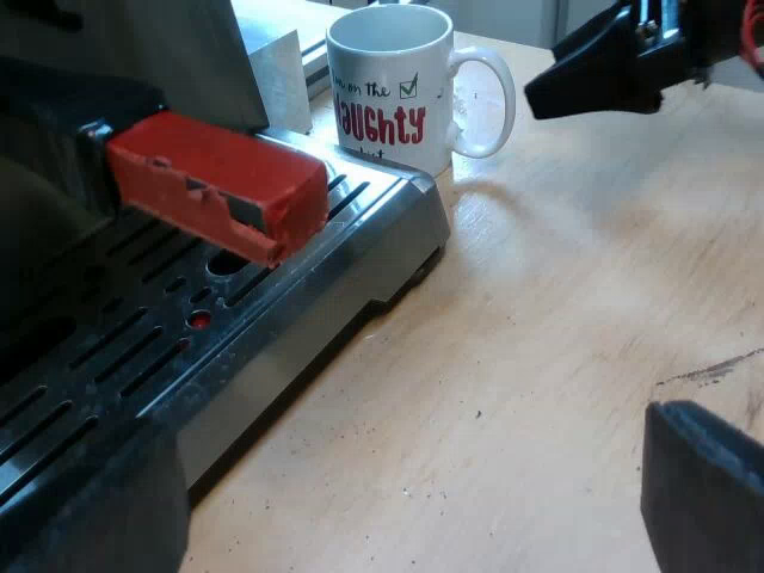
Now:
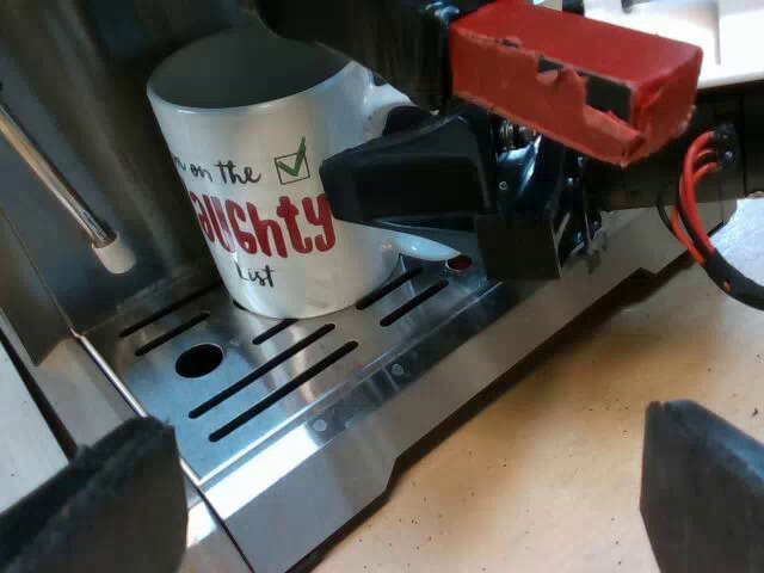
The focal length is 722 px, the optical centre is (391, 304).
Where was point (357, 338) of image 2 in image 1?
[97, 413]
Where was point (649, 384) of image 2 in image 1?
[392, 403]
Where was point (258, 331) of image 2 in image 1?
out of view
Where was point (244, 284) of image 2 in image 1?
out of view
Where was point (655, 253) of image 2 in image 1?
[385, 282]
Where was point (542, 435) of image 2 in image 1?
[300, 469]
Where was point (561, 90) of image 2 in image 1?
[209, 205]
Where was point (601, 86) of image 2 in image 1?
[238, 204]
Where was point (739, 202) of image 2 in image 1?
[455, 223]
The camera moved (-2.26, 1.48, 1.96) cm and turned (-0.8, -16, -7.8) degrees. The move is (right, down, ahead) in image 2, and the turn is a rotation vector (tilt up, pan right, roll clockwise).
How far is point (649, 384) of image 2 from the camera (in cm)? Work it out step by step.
In image 1: (392, 403)
Lens distortion: small
Corrected for the turn = (392, 403) rotated by (0.8, 16, 7.8) degrees = (585, 410)
Parallax in x = 585 − 649 = -64 px
Pixels from centre = 585 − 391 = 194 px
Depth = (focal length × move right − pixels from centre × move ahead) ÷ parallax = (722 × (-2.26) − 194 × 1.96) ÷ (-64) = (-1631.72 − 380.24) ÷ (-64) = -2011.96 ÷ (-64) = 31.4 cm
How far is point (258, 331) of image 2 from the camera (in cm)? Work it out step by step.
In image 1: out of view, so can't triangulate
Estimated depth ≈ 29.8 cm
